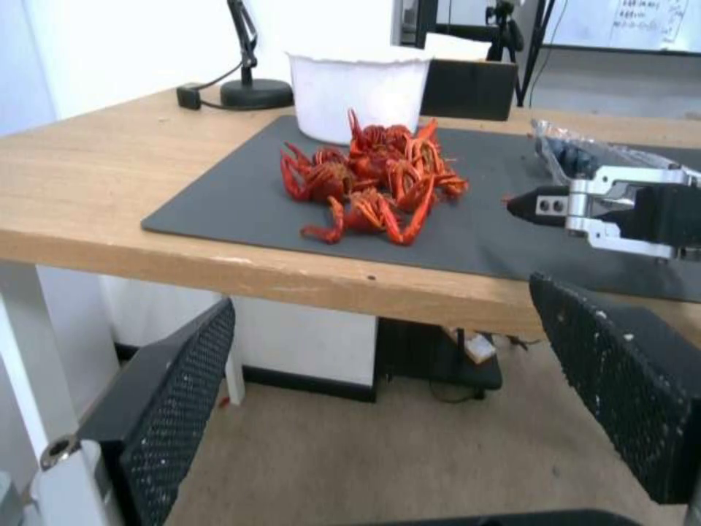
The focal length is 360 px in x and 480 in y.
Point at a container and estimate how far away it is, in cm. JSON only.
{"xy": [380, 82], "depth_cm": 46.3}
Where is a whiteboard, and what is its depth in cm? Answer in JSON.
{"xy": [619, 24], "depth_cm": 210.4}
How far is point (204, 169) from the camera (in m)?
0.429
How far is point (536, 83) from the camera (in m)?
2.554
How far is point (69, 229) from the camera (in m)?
0.308
